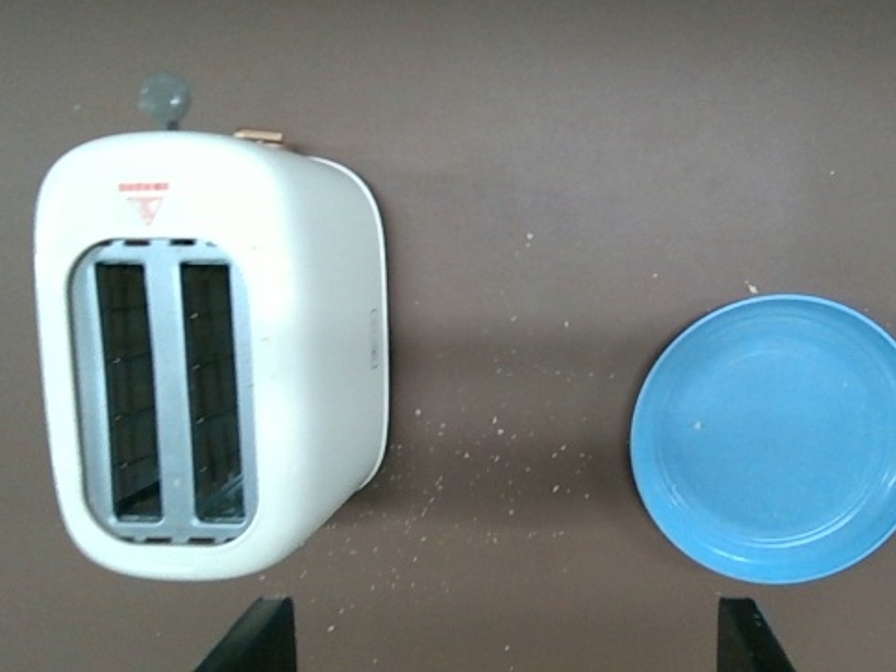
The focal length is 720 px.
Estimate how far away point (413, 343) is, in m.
0.501
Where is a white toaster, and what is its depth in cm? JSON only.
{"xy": [208, 267], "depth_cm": 35.0}
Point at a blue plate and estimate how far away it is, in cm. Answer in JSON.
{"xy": [780, 426], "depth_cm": 49.5}
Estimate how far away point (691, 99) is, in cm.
47.6
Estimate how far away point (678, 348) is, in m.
0.476
